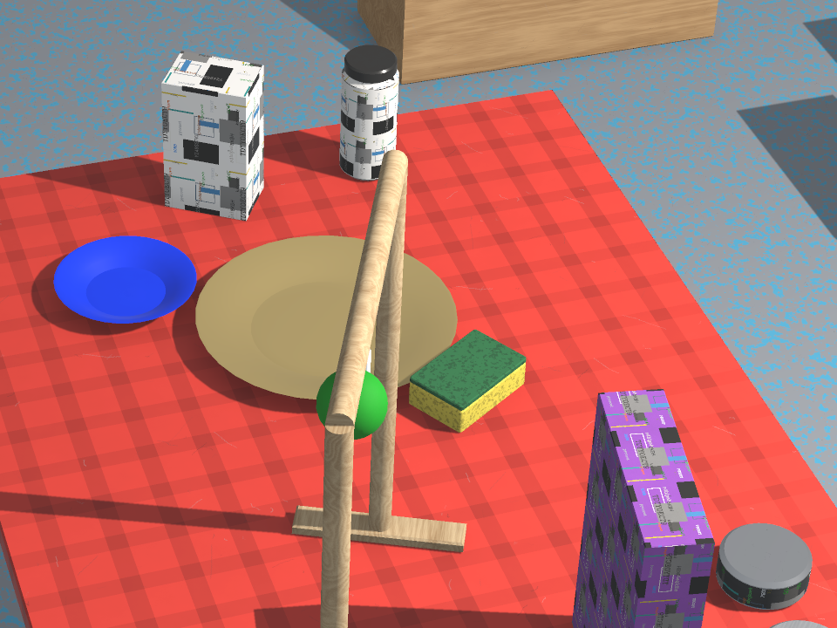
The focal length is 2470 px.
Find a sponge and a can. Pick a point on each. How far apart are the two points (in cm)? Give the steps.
Sponge: pixel (466, 380), depth ≈ 242.1 cm
Can: pixel (764, 566), depth ≈ 223.6 cm
Gap in the image plane ≈ 31.2 cm
Depth gap = 242.1 - 223.6 = 18.5 cm
Distance = sqrt(gap in the image plane^2 + depth gap^2) = sqrt(31.2^2 + 18.5^2) = 36.3 cm
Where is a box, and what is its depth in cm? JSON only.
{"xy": [641, 522], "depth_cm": 192.9}
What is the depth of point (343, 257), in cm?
260.2
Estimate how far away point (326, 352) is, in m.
2.495
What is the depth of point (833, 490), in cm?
348.8
